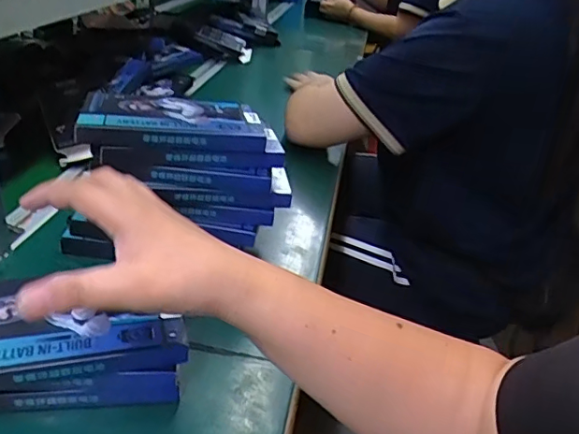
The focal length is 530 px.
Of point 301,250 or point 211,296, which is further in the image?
point 301,250

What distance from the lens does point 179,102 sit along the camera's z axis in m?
0.519

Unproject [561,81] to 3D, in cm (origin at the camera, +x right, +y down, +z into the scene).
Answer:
(40.6, -20.2, 80.5)

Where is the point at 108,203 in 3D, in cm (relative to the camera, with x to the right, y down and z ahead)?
(-10.8, -0.8, 31.2)

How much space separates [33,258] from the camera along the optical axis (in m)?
0.505

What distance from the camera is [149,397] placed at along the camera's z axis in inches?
14.56

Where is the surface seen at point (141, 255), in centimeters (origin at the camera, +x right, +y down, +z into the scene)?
(-8.4, 2.2, 29.6)

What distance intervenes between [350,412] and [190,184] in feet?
0.822

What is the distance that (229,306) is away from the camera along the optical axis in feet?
1.006

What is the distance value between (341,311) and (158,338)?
0.127 m

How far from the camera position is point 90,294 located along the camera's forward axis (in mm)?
275

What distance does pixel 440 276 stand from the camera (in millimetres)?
895

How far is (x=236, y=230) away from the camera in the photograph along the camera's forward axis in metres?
0.500

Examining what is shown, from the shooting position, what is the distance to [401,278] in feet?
3.058

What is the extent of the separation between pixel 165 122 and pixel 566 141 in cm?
74.0

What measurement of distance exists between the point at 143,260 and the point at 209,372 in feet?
0.475

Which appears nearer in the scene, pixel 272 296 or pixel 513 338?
pixel 272 296

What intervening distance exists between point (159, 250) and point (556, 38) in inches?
25.79

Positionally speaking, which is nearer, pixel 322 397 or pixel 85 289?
pixel 85 289

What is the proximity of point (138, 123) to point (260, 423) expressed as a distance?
0.884 feet

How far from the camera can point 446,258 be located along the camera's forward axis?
913mm

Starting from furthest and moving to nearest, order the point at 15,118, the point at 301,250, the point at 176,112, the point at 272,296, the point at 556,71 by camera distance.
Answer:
the point at 556,71
the point at 15,118
the point at 301,250
the point at 176,112
the point at 272,296

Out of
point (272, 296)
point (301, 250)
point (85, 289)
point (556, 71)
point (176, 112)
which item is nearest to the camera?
point (85, 289)
